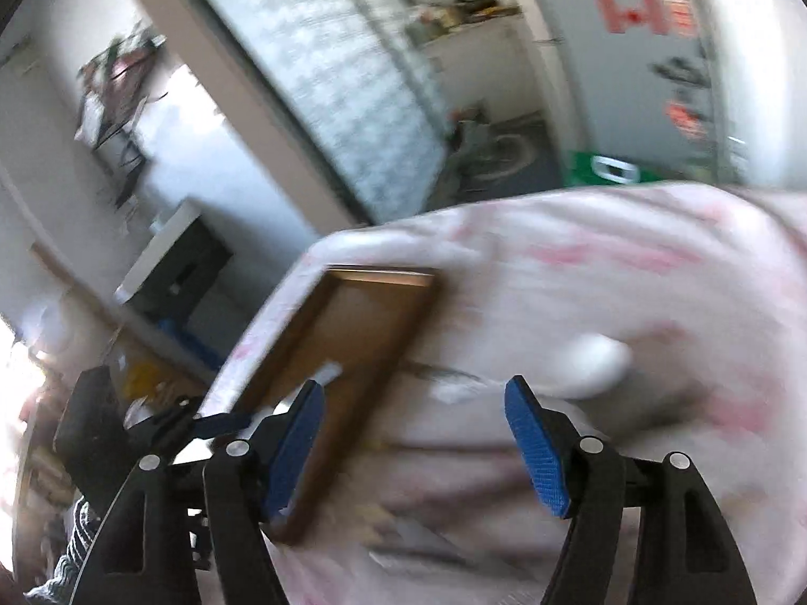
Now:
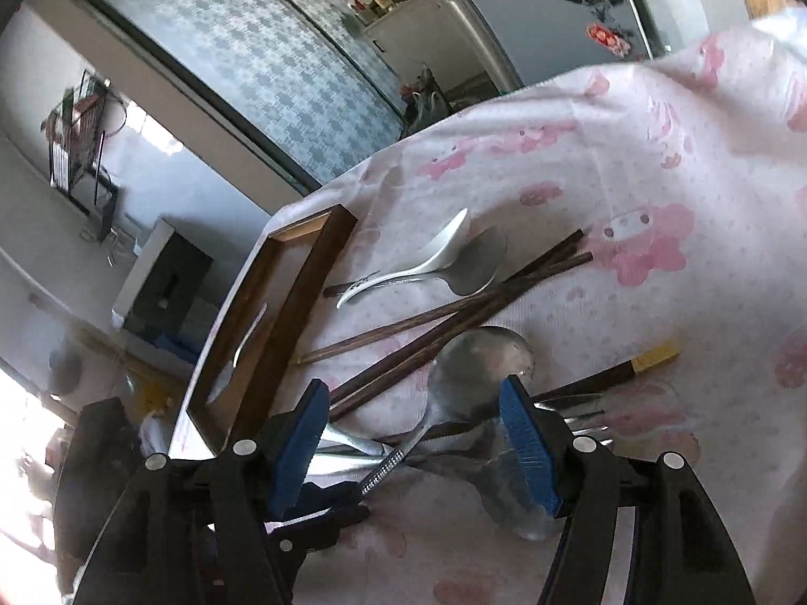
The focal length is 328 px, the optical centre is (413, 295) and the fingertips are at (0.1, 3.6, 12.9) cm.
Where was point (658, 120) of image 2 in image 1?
[774, 279]
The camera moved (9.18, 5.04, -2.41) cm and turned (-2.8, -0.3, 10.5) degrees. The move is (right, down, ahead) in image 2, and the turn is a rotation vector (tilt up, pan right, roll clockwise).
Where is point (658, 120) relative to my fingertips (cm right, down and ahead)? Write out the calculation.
Match in image 1: (774, 279)
Lens distortion: too large to triangulate
Depth by eye ~ 14.5 cm
Right of the camera ~ 16.0 cm
Down from the camera ~ -11.4 cm
From the fingertips = (right, down, depth) - fingertips = (16.0, -11.4, 14.5) - (0.1, 3.6, 12.9) = (15.9, -15.0, 1.6) cm
Between the fingers? no
